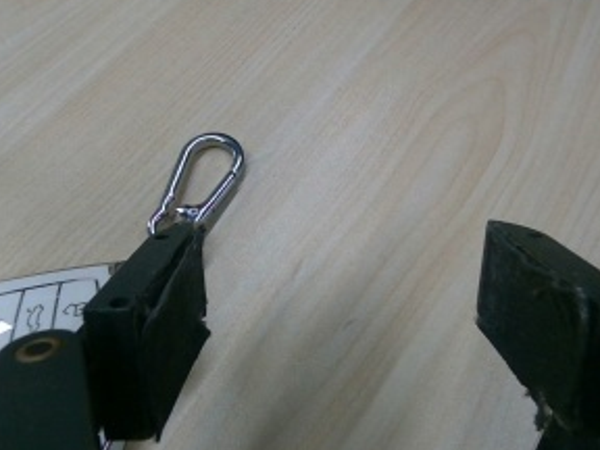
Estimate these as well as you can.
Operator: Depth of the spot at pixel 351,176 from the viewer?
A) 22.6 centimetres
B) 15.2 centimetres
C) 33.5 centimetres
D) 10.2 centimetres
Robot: B
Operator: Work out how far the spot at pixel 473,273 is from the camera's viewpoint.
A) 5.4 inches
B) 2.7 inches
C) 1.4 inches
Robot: A
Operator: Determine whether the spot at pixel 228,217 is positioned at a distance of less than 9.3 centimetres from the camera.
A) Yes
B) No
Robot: B
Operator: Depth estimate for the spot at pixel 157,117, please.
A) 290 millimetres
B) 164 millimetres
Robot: B
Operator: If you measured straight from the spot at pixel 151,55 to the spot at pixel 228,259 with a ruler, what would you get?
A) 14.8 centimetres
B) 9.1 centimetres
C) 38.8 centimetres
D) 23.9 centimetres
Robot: B
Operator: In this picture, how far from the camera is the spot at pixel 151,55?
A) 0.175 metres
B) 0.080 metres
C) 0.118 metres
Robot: A
